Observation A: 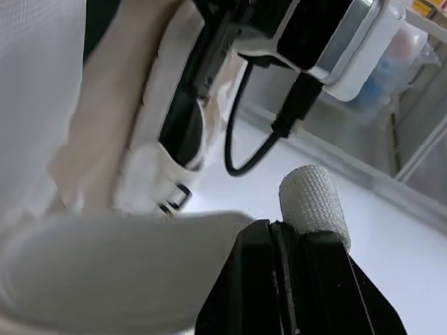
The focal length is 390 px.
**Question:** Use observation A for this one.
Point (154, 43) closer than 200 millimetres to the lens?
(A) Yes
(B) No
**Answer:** B

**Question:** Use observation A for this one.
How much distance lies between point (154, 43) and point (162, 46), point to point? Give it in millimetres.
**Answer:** 14 millimetres

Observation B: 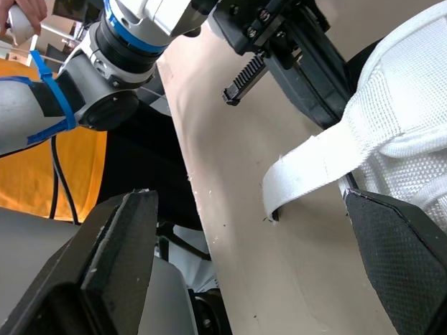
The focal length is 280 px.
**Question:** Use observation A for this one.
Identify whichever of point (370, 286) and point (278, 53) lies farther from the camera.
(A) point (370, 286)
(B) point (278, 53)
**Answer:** B

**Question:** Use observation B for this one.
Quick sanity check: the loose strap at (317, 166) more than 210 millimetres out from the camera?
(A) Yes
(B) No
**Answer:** B

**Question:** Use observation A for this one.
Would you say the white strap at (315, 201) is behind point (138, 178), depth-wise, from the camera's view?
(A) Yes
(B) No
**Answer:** B

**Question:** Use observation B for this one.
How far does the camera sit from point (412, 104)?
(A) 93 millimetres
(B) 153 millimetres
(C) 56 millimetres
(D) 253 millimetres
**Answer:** A

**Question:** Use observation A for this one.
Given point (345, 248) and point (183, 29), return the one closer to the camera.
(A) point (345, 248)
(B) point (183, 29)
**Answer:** A

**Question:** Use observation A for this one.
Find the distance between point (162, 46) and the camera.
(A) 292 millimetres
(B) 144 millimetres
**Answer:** A

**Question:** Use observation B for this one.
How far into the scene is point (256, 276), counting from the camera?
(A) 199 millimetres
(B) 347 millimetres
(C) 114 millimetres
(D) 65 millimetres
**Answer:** A

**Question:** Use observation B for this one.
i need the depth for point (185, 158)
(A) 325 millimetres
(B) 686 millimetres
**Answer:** A

